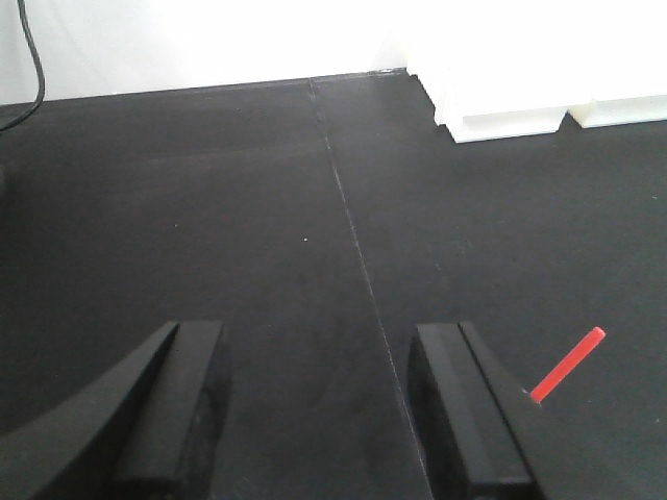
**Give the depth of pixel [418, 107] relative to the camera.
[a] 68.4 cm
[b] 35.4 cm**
[a] 68.4 cm

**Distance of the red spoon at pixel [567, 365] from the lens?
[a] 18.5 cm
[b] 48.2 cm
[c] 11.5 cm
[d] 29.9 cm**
[d] 29.9 cm

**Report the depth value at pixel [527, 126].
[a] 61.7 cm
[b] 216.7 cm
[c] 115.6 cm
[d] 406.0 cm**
[a] 61.7 cm

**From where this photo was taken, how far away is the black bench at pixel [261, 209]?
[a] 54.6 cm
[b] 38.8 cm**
[a] 54.6 cm

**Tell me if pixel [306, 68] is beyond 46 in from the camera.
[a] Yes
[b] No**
[b] No

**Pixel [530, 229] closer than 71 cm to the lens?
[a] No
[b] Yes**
[b] Yes

